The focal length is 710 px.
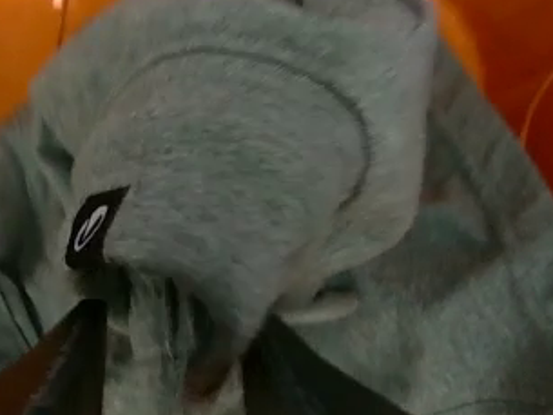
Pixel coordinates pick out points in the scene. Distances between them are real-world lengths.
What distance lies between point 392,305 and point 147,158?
0.448 feet

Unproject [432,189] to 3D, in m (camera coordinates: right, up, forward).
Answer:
(0.052, 0.006, 0.251)

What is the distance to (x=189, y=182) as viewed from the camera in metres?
0.131

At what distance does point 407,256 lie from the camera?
9.78 inches

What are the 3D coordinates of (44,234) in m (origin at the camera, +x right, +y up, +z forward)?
(-0.077, -0.009, 0.227)

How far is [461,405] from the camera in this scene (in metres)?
0.245

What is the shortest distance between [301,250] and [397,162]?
1.09 inches

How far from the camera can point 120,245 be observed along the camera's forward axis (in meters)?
0.127

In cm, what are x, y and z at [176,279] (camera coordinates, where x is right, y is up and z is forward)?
(-1.8, -1.3, 12.8)

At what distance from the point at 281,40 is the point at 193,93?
20 millimetres

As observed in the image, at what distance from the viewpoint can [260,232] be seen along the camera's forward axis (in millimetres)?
132

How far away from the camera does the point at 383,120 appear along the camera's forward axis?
14.2cm

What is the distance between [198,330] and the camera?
0.440 feet

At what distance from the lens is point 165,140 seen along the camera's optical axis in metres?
0.135

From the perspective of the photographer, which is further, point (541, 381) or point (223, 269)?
point (541, 381)

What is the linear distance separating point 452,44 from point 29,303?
0.734 ft

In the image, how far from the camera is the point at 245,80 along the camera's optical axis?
138 mm

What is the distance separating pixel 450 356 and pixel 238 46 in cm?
14.6

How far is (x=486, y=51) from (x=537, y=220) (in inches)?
4.54
